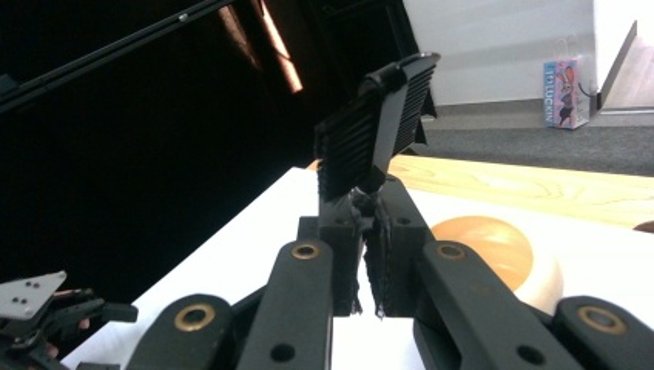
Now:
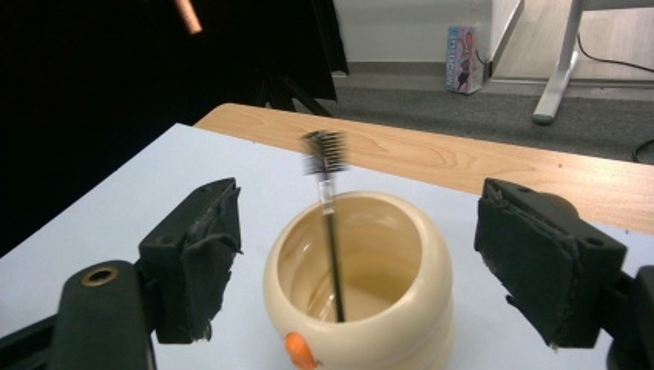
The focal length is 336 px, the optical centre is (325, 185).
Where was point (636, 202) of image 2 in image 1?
out of view
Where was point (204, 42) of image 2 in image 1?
[304, 99]
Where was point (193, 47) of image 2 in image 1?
[296, 103]
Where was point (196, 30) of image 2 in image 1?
[298, 89]
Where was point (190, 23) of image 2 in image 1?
[293, 84]
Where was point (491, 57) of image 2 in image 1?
[598, 89]
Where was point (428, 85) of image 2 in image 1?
[524, 123]
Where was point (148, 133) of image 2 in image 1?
[258, 178]
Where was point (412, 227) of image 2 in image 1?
[523, 239]
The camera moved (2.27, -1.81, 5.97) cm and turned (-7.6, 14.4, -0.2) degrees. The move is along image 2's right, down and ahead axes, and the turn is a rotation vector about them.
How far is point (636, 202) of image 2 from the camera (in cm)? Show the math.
Match in image 1: out of view, so can't triangulate
Estimated depth ~ 26.9 cm
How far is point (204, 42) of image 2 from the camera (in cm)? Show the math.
Match in image 1: (304, 99)
Lens distortion: small
Without the rotation = (304, 99) rotated by (7.6, -14.4, 0.2) degrees = (213, 43)
Parallax in x = 213 - 204 = 9 px, too small to triangulate
Estimated depth ~ 128.6 cm
